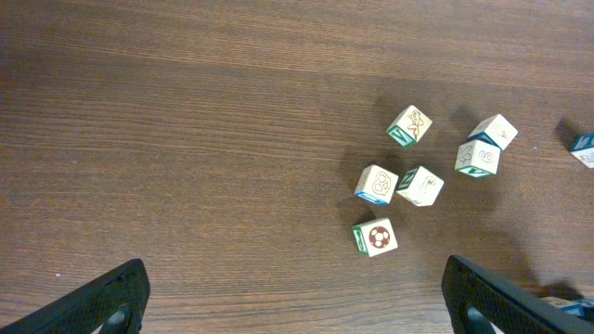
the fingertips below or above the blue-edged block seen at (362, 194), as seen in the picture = Below
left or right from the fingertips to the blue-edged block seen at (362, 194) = Right
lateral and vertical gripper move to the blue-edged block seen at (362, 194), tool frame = Right: 6.7 cm, down: 9.0 cm
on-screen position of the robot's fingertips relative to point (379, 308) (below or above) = Above
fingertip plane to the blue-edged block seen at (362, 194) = 19.7 cm
